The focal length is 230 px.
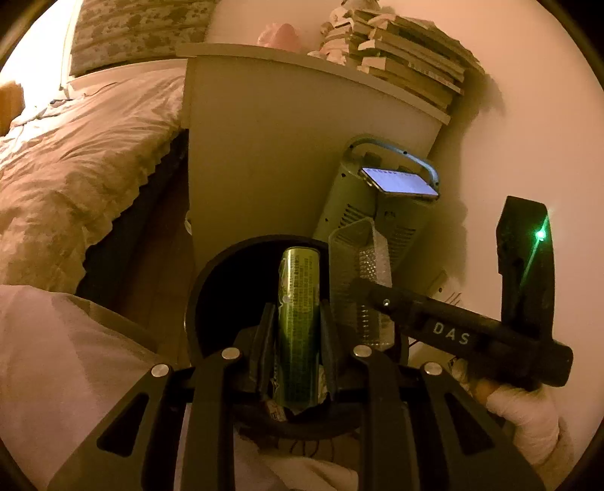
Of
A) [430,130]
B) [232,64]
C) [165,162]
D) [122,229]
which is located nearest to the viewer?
[232,64]

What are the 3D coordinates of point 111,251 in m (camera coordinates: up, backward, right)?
(0.003, -0.492, -0.514)

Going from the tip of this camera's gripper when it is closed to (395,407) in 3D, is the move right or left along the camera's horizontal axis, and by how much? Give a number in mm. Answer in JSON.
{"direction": "right", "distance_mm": 28}

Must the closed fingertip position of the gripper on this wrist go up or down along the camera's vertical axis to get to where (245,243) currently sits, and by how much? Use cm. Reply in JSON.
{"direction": "up", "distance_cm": 4.7}

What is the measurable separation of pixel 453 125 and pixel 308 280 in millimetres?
581

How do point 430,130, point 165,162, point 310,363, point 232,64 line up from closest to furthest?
1. point 310,363
2. point 232,64
3. point 430,130
4. point 165,162

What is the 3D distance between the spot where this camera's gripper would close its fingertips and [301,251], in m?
0.036

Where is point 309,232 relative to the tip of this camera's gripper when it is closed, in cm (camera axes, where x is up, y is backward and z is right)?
(8.7, -49.5, 3.3)

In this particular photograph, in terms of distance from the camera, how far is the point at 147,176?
2.100ft

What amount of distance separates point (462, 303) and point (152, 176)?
3.370ft

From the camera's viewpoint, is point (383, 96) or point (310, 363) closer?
point (310, 363)

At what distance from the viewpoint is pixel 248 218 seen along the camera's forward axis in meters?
0.569

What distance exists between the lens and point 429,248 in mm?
525

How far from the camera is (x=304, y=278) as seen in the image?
0.118 meters

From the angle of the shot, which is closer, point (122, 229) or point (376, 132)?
point (376, 132)

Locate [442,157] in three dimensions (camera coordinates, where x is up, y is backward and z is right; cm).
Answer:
(23.9, -46.8, 36.4)

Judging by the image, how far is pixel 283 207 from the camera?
557mm

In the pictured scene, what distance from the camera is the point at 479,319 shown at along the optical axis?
0.292 feet

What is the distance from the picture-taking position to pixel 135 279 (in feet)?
2.265

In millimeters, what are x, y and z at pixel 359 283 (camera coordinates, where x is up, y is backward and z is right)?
(-24, -178, 49)

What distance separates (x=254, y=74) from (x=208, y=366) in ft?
1.461

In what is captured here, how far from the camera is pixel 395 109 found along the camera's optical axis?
1.311ft

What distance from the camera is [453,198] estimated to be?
17.67 inches

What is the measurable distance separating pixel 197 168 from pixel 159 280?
19.09 inches

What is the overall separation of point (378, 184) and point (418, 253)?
0.316 meters

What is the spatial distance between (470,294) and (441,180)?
0.282 meters

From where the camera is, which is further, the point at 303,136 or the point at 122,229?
the point at 122,229
